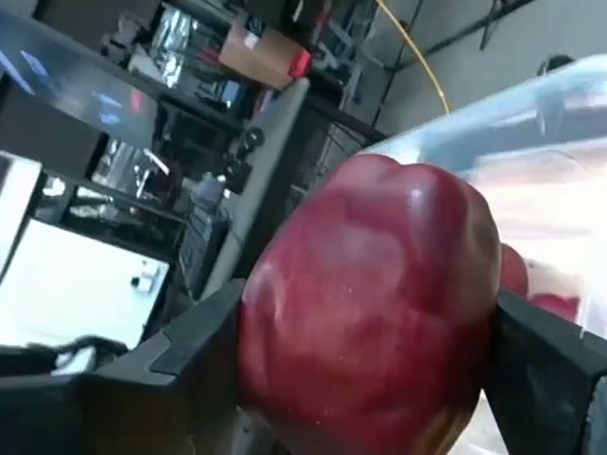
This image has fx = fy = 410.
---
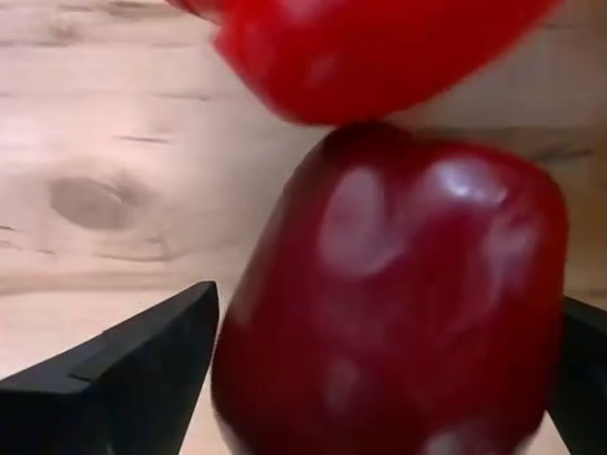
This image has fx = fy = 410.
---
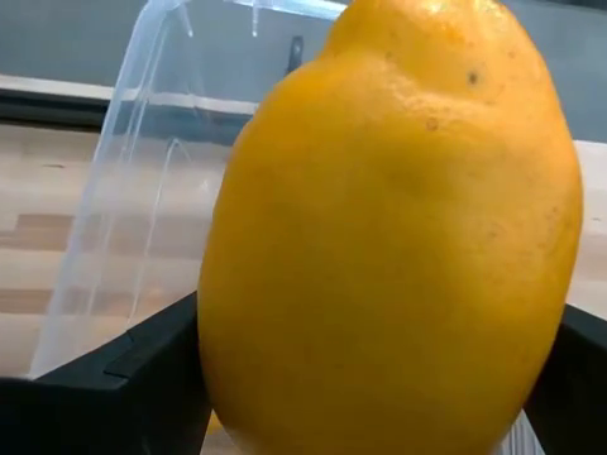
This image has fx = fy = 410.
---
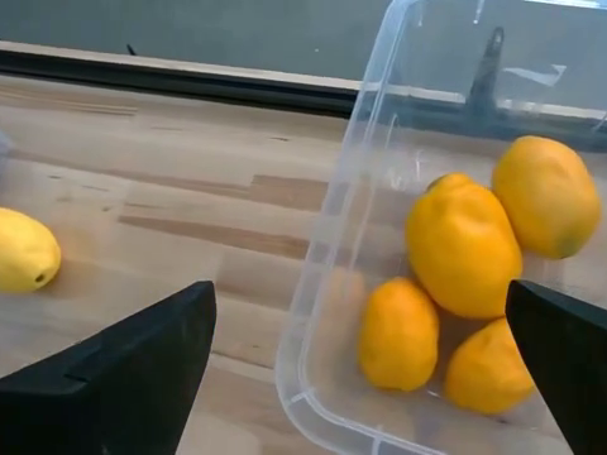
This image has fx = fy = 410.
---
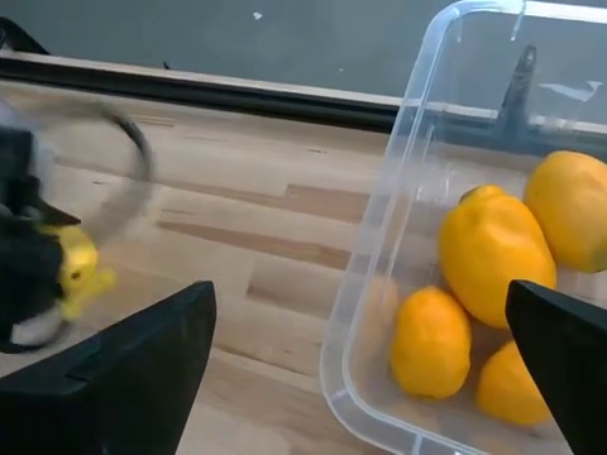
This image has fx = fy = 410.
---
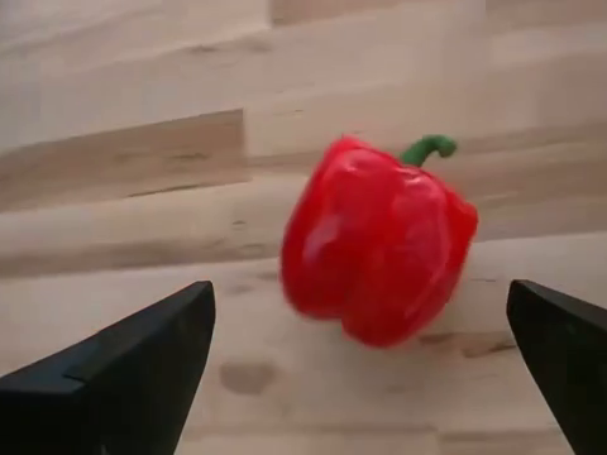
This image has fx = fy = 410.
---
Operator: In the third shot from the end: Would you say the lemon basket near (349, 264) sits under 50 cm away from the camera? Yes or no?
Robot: yes
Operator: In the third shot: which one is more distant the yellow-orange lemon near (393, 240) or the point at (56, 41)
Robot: the point at (56, 41)
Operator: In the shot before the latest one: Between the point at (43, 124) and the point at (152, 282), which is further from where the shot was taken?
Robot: the point at (43, 124)
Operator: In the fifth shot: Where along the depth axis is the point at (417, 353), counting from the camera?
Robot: about 27.7 cm
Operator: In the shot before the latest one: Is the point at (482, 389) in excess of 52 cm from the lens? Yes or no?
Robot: no
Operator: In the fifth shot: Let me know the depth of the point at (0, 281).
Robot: about 23.6 cm
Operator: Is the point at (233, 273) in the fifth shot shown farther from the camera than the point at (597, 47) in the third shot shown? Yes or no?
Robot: no
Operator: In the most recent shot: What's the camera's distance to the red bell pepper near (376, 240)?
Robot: about 16.0 cm
